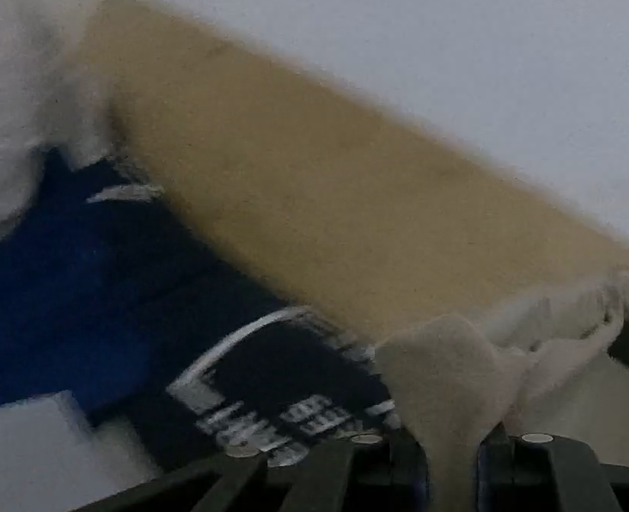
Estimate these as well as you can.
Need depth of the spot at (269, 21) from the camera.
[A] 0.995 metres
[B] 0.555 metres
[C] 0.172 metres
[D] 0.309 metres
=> [A]
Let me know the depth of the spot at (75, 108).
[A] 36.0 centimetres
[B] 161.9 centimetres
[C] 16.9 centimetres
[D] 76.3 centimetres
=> [D]
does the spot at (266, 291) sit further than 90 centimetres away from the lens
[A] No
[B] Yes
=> [A]
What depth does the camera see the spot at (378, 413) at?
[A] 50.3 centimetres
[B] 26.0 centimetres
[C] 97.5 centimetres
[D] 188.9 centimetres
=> [A]
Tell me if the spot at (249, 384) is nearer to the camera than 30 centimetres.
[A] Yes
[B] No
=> [B]
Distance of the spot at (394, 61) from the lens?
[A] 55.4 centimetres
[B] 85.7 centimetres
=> [B]
